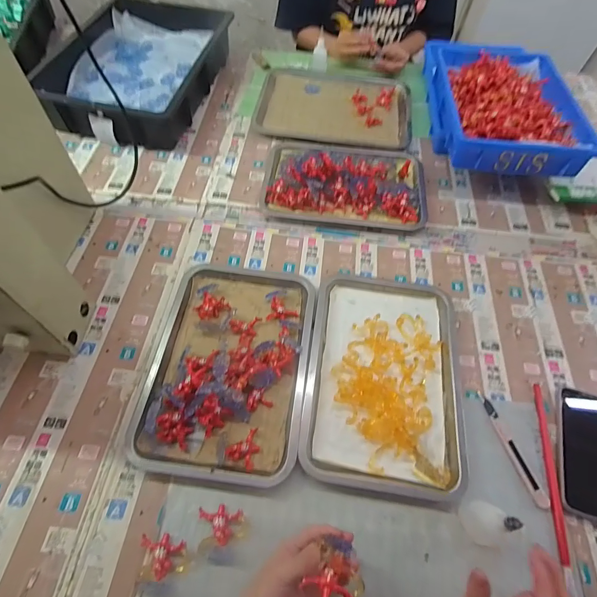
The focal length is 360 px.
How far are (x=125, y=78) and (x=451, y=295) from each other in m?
0.89

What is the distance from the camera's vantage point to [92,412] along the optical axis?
0.48 metres

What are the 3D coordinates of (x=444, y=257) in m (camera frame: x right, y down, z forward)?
(0.262, -0.074, 0.644)

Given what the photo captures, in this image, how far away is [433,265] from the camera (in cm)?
63.3

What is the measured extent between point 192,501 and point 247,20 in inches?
94.94

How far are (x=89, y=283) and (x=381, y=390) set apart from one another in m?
0.49

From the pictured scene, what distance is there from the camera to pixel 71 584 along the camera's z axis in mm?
386

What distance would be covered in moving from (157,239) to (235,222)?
0.467ft

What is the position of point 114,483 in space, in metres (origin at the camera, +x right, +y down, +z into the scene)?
(-0.226, 0.228, 0.438)

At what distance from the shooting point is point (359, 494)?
0.44 m

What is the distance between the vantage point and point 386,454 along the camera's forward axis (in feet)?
1.51

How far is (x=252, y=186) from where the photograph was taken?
72.7cm

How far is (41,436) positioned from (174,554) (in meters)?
0.23

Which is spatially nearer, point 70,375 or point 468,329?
point 70,375

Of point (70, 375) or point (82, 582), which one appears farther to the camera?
point (70, 375)

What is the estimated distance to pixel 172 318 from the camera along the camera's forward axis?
0.54m

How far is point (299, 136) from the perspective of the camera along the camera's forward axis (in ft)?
2.64

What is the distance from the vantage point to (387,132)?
82.7cm

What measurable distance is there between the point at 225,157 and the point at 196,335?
0.42 meters

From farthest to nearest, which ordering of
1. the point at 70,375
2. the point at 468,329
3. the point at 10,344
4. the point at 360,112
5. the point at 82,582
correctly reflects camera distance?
the point at 360,112
the point at 468,329
the point at 70,375
the point at 10,344
the point at 82,582

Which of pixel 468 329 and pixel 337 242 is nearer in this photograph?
pixel 468 329

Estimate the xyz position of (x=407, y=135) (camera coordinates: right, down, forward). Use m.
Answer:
(0.243, -0.364, 0.804)

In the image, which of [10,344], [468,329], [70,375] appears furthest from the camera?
[468,329]
